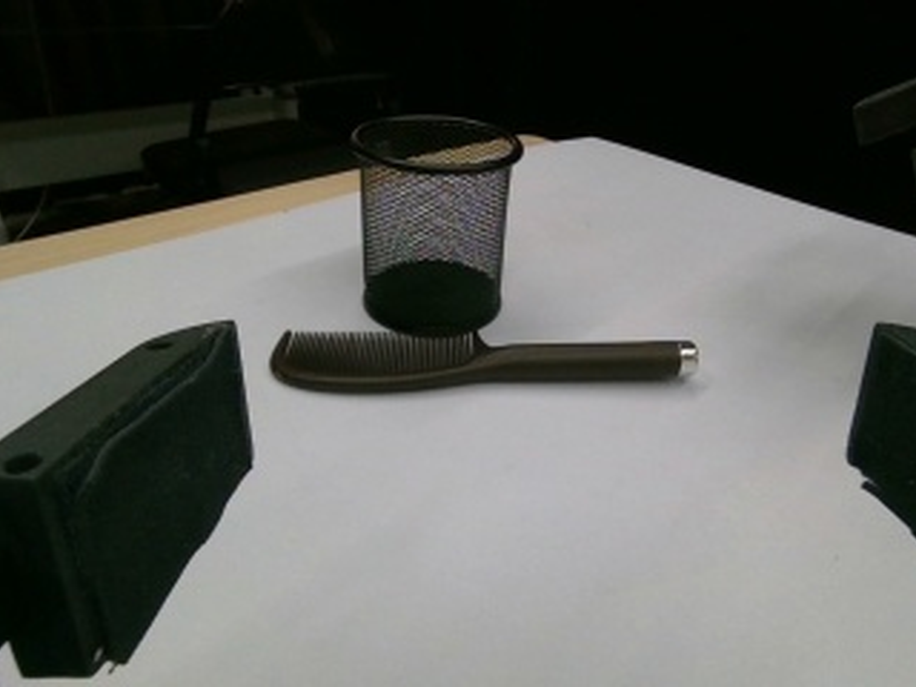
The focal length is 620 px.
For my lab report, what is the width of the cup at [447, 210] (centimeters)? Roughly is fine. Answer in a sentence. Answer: The span of the cup at [447, 210] from edge to edge is 8 centimeters.
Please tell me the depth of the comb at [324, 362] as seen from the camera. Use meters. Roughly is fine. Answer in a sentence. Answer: The depth of the comb at [324, 362] is 0.32 meters.
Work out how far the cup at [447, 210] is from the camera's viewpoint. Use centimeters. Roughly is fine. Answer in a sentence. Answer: The camera sees the cup at [447, 210] at a depth of 31 centimeters.
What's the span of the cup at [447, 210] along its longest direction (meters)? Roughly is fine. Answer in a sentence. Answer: The real-world length of the cup at [447, 210] comes to approximately 0.13 meters.
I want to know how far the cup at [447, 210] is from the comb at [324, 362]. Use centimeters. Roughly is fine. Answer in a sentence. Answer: A straight line from the cup at [447, 210] to the comb at [324, 362] would be 10 centimeters long.
